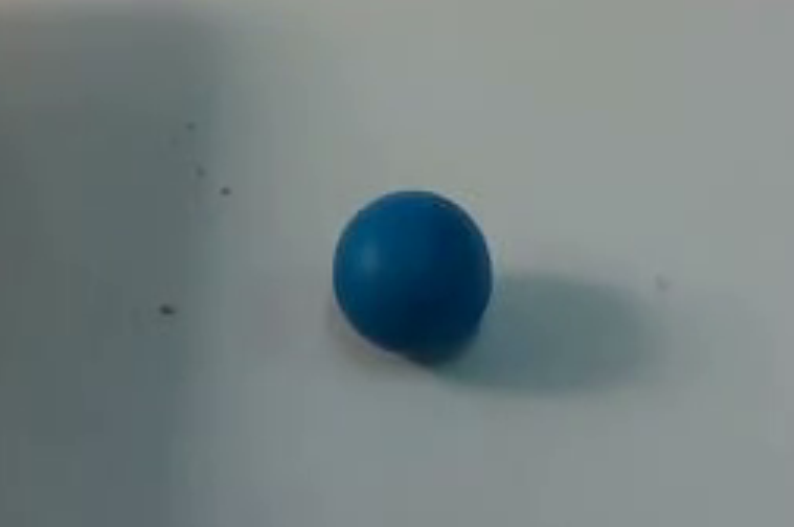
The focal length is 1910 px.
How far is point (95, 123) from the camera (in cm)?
56.0
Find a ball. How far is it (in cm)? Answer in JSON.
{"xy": [412, 277], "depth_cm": 46.4}
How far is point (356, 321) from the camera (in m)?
0.478
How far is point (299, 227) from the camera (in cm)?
52.5
